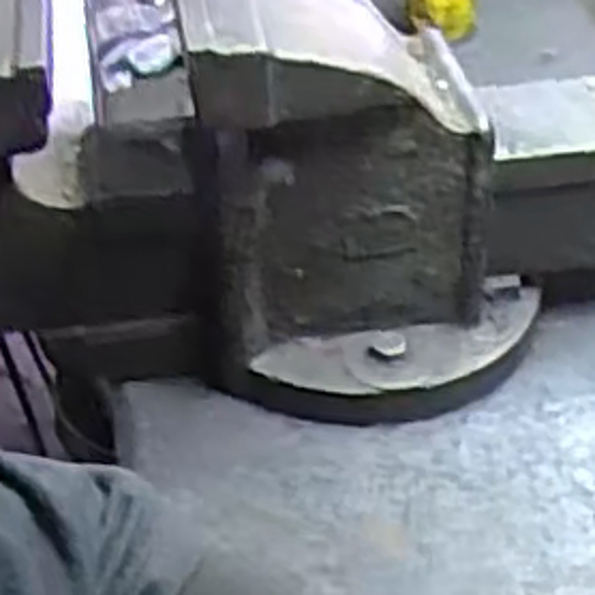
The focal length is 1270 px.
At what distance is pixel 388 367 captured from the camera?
0.85 m

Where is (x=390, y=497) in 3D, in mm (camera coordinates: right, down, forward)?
(60, 128, 815)

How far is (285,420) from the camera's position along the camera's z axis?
86.0 cm

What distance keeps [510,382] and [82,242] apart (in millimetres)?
308

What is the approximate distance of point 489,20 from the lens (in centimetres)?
139.7

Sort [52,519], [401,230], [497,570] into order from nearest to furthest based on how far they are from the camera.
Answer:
1. [52,519]
2. [497,570]
3. [401,230]

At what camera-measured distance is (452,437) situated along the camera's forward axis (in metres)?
0.85

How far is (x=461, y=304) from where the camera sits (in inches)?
34.91

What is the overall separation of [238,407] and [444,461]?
14.4 centimetres

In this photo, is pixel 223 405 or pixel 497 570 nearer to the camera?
pixel 497 570

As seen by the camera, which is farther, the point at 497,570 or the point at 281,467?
the point at 281,467

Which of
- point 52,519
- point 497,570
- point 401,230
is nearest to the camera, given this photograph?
point 52,519

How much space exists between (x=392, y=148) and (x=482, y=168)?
0.07m

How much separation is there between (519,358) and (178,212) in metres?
0.27

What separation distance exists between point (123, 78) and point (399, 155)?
0.57 metres

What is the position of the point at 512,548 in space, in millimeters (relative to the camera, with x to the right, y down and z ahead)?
(129, 151, 762)

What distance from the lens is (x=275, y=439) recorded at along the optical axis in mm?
853

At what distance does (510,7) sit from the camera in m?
1.41

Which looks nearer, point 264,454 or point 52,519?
point 52,519

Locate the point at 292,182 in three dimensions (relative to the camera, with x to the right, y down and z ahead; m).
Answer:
(-0.003, -0.071, 0.792)

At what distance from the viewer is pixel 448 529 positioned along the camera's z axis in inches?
30.81

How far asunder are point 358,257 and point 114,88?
1.804ft

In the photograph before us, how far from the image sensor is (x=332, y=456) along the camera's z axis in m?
0.84
